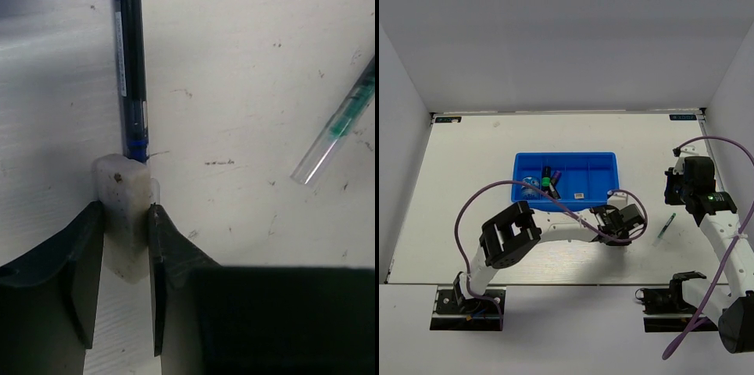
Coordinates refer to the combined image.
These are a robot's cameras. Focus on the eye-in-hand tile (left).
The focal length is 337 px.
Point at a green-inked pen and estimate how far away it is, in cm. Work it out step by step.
Location: (354, 105)
Endpoints: (354, 85), (373, 98)
Apparent size = sqrt((373 - 354)**2 + (98 - 85)**2) = 23 px
Real size ~ 1.1 cm
Depth = focal length * real size / apparent size = 337 * 1.1 / 23 = 16.1 cm
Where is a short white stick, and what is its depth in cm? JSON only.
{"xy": [121, 182], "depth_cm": 13.0}
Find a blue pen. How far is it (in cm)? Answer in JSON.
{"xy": [129, 59], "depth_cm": 12.6}
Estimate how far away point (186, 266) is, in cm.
8.0
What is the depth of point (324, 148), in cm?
17.6
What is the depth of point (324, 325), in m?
0.030
